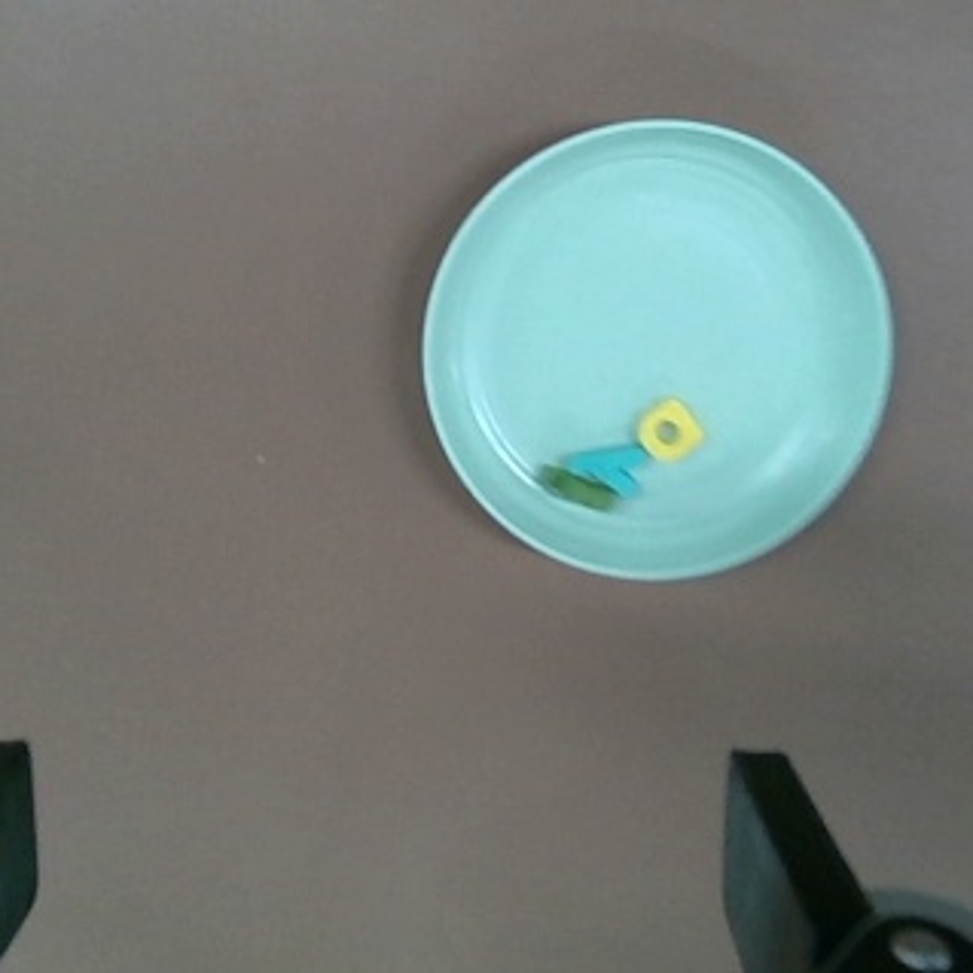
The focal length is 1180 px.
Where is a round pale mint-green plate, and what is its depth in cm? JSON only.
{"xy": [660, 257], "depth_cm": 51.3}
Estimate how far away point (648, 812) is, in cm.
56.3
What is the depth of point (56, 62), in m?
0.507
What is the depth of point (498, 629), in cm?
54.9
